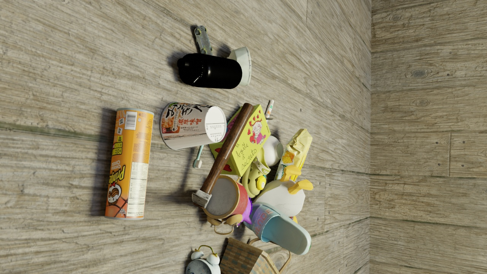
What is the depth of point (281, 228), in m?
1.021
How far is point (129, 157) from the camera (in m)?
0.668
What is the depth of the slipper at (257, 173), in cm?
116.0
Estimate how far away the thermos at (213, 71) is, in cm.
92.6
